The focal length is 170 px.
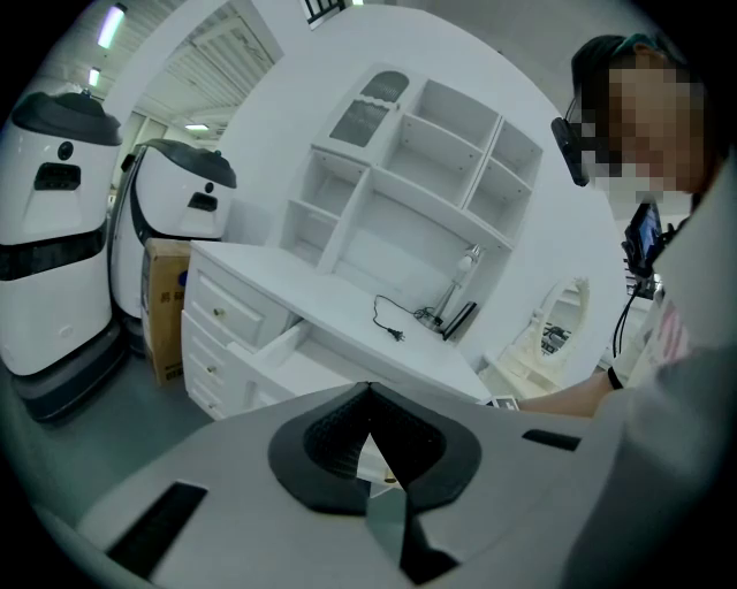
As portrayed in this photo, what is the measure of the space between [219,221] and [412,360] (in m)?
1.11

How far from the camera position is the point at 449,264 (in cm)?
85.4

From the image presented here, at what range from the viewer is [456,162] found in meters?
0.68

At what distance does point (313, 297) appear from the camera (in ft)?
1.52

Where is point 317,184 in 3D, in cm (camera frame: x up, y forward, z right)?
(56.9, 78.1, -25.2)

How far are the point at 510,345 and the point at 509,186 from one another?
910 mm

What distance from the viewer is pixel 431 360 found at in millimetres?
450

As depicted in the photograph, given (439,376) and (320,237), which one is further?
(320,237)

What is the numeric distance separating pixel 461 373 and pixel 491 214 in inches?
32.61

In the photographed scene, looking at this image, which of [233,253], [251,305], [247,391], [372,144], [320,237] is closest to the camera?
[247,391]

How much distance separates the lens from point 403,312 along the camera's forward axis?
832 millimetres

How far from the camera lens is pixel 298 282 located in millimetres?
509

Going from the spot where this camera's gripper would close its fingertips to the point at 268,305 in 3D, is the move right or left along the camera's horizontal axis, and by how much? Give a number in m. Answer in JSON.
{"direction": "left", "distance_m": 0.233}

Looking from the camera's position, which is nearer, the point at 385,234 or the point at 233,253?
the point at 233,253

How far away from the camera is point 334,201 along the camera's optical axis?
847 millimetres

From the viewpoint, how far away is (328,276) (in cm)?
77.9

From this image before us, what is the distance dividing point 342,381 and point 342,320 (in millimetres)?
153

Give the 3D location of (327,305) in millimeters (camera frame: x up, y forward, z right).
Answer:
(-26, 461, -105)

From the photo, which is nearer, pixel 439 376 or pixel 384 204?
pixel 439 376

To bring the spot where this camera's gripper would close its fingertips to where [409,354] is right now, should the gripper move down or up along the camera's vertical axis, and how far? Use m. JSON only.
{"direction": "down", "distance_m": 0.098}

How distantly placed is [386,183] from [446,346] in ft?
2.41

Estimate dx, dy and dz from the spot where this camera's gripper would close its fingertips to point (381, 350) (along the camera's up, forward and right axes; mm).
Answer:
(-68, 264, 25)

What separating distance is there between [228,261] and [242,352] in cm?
31.5

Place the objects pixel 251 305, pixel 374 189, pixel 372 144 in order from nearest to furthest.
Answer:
pixel 251 305 → pixel 372 144 → pixel 374 189

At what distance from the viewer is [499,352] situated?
91.6 cm

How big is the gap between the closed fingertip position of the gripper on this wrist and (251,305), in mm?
389

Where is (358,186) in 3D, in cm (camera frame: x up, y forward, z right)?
(43.5, 62.5, -3.2)
